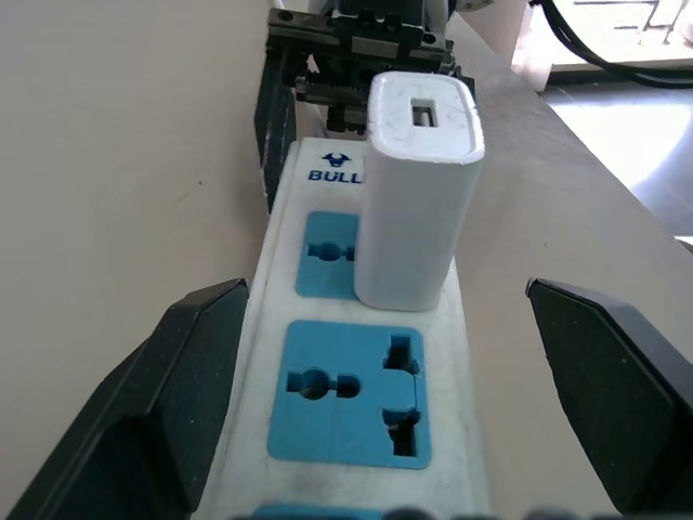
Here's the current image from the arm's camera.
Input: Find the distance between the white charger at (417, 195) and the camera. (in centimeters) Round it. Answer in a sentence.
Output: The white charger at (417, 195) is at a depth of 9 cm.
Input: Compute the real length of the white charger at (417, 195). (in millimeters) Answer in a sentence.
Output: In the real world, the longest dimension of the white charger at (417, 195) is about 64 mm.
